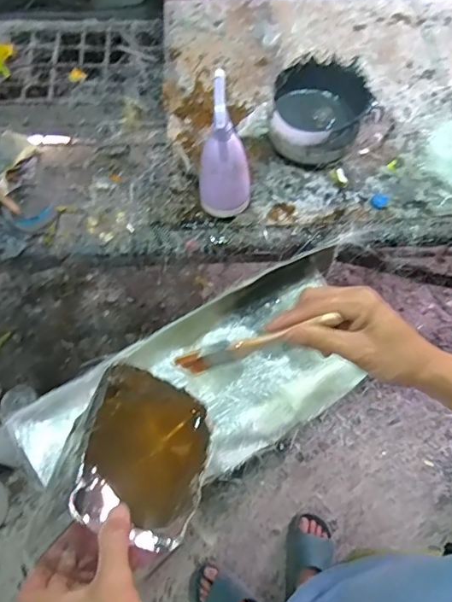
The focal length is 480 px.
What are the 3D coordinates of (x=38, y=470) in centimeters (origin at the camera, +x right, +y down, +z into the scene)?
(-21.6, 19.4, 54.9)

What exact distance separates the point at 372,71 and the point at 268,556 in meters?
1.19

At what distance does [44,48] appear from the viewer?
1.00 meters

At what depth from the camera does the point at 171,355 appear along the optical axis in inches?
22.62

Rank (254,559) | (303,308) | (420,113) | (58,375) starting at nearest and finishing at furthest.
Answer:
(303,308) → (420,113) → (254,559) → (58,375)

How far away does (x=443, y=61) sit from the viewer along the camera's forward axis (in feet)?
3.19

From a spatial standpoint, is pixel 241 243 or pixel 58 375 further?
pixel 58 375

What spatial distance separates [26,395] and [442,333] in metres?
1.26

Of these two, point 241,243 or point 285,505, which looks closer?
point 241,243

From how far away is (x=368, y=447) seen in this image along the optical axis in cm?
137.5

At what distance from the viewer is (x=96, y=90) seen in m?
0.96

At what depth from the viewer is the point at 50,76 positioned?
38.25 inches

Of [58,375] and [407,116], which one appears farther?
[58,375]

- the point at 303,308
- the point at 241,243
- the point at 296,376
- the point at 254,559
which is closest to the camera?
the point at 303,308

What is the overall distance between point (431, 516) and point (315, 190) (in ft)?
3.23

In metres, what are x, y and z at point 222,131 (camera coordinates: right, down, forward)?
(-0.005, -0.246, 0.695)

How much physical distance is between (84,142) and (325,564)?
112.6 cm

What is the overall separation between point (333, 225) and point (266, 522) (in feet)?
2.85

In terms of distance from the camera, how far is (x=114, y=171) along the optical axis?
2.894ft

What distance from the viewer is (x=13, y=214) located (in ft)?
2.62

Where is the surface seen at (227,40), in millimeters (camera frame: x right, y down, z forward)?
(4, -545, 1000)

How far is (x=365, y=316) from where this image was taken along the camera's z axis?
0.39 meters

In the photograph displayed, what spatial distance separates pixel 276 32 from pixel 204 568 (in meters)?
1.27
